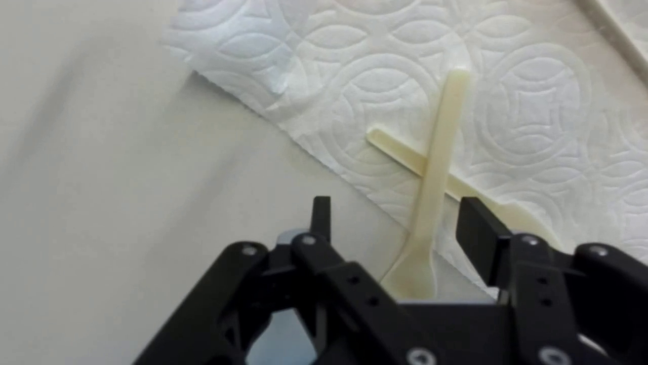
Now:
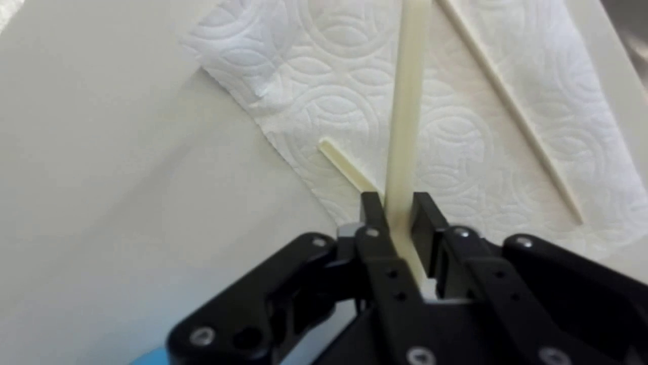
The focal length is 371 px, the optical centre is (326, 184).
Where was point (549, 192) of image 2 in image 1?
out of view
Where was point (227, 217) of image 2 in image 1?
hidden
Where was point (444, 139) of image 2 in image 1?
[527, 89]
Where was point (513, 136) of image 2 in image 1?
[614, 63]
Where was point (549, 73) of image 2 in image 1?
out of view
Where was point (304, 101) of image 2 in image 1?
[338, 83]
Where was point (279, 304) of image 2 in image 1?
on the gripper
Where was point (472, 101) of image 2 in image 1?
[557, 30]
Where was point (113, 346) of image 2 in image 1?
out of view
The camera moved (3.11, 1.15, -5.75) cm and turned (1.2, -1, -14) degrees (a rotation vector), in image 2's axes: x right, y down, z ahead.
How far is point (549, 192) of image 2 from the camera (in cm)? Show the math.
Same point in image 1: out of view, so can't triangulate
Depth by eye ≈ 24.4 cm
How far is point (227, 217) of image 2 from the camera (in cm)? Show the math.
Same point in image 1: hidden, so can't triangulate
Depth by eye ≈ 25.3 cm
